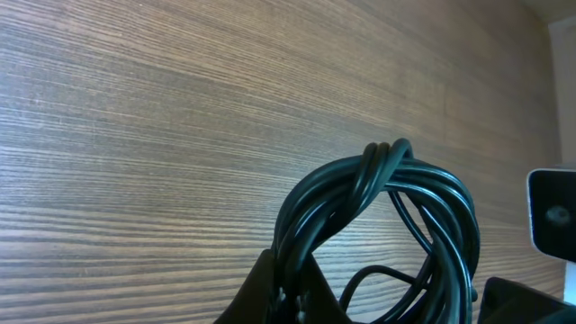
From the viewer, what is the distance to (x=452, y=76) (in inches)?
18.81

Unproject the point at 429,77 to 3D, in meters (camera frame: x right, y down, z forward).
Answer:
(0.216, -0.130, 0.444)

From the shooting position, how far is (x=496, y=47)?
0.574m

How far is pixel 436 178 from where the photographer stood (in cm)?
10.5

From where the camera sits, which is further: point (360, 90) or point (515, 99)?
point (515, 99)

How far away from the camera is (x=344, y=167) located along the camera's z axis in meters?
0.097

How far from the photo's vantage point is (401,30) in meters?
0.421

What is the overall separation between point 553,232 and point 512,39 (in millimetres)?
677

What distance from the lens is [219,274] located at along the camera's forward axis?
0.251 m

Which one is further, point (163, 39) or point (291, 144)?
point (291, 144)

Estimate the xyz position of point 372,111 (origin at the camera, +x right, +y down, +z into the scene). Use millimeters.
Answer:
(106, -66, 370)

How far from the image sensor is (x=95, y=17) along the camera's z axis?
0.223 metres

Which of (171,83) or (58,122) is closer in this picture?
(58,122)

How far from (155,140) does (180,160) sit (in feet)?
0.083

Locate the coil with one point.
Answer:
(395, 211)

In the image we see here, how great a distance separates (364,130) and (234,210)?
0.620ft

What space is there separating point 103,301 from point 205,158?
0.420 feet

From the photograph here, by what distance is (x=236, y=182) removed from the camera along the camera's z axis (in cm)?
26.7
